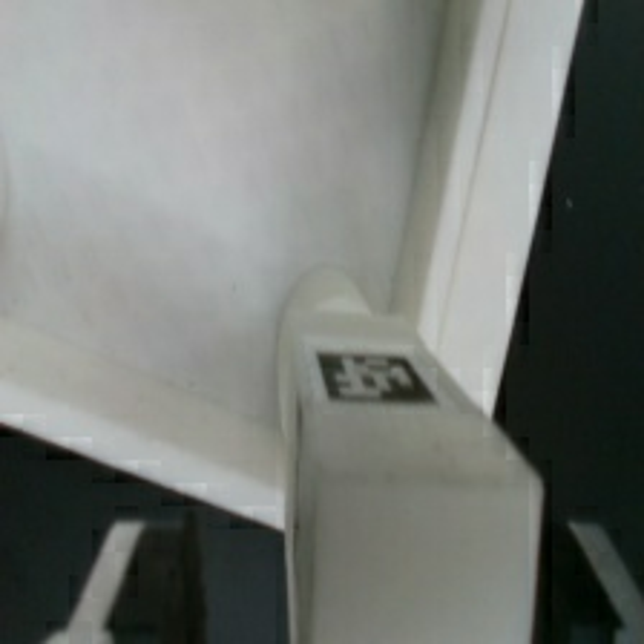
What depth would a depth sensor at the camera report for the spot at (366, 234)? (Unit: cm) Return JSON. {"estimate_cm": 15.1}
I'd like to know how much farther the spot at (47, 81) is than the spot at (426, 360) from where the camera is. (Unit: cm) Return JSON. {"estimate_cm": 3.6}
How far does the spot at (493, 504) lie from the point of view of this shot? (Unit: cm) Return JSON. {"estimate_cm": 6.7}
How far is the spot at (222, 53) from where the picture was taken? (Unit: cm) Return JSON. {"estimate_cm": 13.6}
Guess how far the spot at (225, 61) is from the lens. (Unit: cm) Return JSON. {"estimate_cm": 13.7}
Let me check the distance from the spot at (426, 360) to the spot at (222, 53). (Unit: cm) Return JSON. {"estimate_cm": 8.3}
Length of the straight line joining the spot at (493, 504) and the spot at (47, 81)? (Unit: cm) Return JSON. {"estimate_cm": 13.3}
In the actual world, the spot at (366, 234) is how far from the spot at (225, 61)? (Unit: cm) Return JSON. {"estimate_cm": 5.4}
